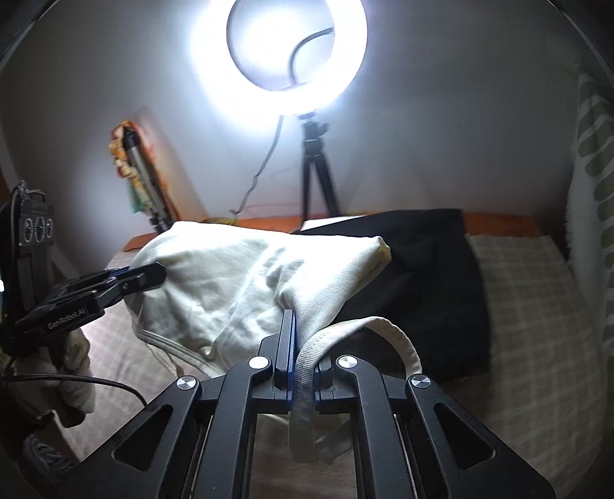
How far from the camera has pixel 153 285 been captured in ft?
0.53

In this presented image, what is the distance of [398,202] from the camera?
0.42 metres

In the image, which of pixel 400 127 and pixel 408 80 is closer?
pixel 408 80

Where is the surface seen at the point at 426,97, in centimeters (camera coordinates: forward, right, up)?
(26.9, 19.6, 24.4)

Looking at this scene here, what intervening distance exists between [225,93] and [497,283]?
1.752ft

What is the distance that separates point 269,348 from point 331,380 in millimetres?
30

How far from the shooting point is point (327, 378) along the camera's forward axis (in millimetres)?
75

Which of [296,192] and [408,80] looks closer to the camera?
[408,80]

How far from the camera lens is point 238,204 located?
0.49 metres

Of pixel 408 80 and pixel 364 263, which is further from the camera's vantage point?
pixel 408 80

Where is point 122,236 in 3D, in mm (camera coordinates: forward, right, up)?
(681, -651, 62)

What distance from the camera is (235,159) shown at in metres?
0.42

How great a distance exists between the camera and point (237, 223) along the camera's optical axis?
0.51 m

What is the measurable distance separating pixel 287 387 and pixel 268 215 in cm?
45.1

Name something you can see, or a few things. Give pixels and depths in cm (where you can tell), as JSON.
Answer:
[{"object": "garment", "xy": [238, 276]}, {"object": "black cloth", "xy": [422, 276], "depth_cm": 21.4}]

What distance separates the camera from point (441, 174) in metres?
0.36

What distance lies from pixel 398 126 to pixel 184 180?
454mm

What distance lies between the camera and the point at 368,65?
0.851ft
